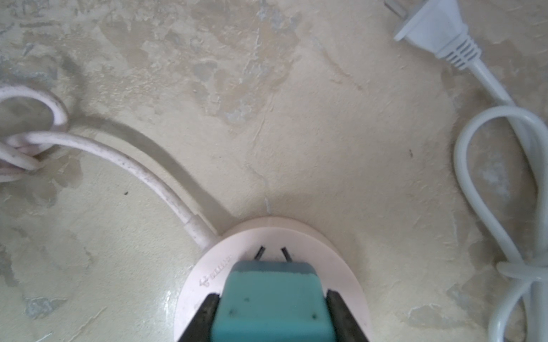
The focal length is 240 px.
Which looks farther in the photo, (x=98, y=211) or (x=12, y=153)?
(x=98, y=211)

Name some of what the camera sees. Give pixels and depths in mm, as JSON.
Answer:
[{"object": "teal plug", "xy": [266, 329], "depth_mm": 72}, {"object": "pink round socket", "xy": [338, 264], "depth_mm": 119}]

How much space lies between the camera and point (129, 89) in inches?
5.99

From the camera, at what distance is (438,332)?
14.5 centimetres

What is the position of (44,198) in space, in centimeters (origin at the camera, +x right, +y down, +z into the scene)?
(-14.8, 1.7, 15.2)

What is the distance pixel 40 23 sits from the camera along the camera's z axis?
15.5cm

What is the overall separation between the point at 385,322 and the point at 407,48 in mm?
157

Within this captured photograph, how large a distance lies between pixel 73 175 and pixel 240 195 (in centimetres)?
10.8

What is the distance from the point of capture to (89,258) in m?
0.15

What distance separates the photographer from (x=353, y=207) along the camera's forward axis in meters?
0.15

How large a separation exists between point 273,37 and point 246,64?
0.076 ft

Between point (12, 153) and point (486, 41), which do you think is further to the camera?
point (486, 41)

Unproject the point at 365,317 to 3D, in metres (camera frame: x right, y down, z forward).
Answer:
(0.045, 0.068, 0.118)

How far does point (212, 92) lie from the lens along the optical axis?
15.1 cm

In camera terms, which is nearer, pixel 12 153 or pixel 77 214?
pixel 12 153

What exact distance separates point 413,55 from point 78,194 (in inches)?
8.86

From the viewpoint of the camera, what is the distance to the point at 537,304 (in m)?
0.13

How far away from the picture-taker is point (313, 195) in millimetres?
148
